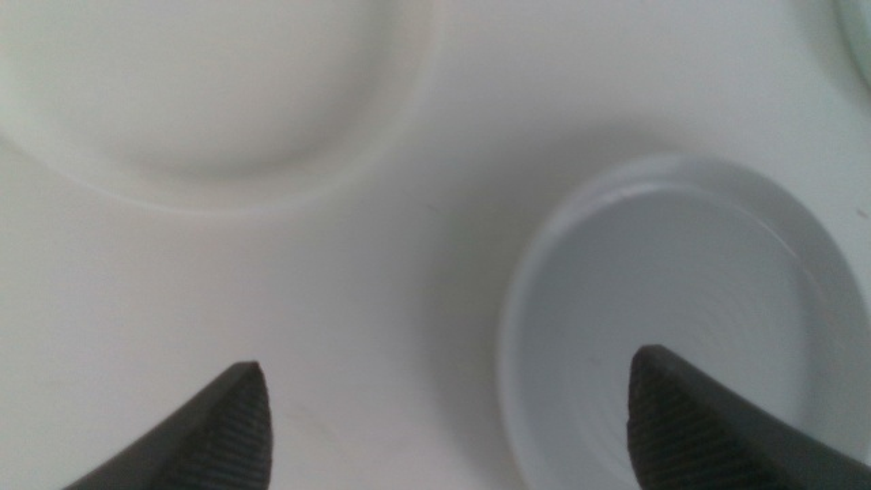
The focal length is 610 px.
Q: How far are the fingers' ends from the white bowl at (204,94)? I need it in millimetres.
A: 177 mm
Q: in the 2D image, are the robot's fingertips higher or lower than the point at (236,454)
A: higher
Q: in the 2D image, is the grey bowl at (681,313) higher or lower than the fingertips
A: higher
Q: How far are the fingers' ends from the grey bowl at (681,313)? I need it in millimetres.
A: 191 mm
